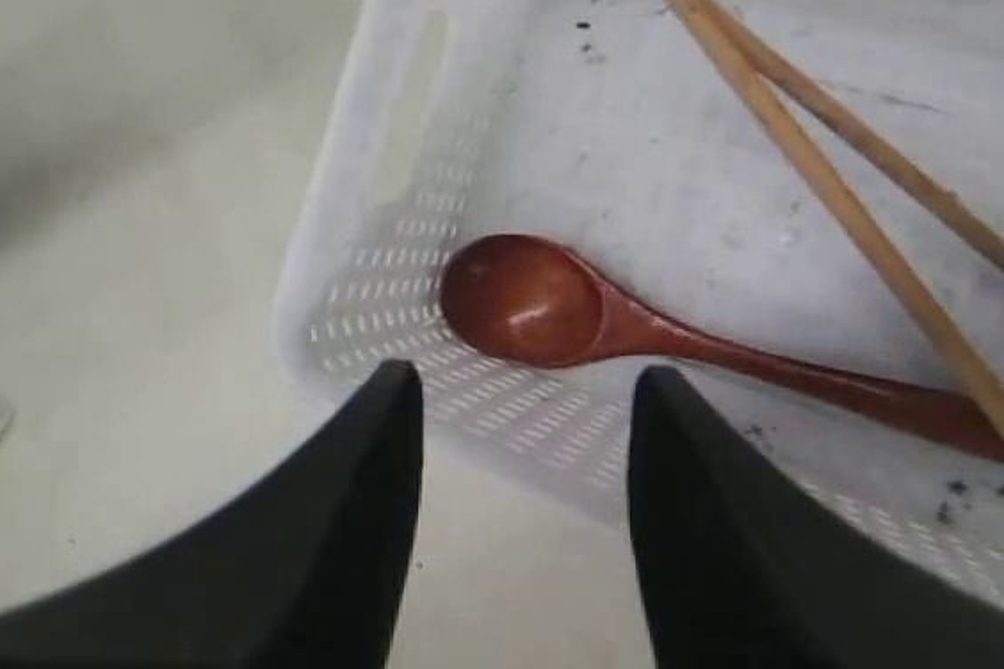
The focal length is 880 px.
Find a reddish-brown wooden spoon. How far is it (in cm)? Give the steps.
Position in the image: (542, 298)
Edges: (440, 281), (968, 398)
Size in pixels = √((968 - 440)² + (398 - 281)²) = 541 px
Physical size ≈ 15.4 cm
Depth = focal length · physical size / size in pixels = 880 · 15.4 / 541 = 25.0 cm
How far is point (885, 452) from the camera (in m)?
0.25
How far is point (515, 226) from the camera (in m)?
0.28
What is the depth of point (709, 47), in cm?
27.3
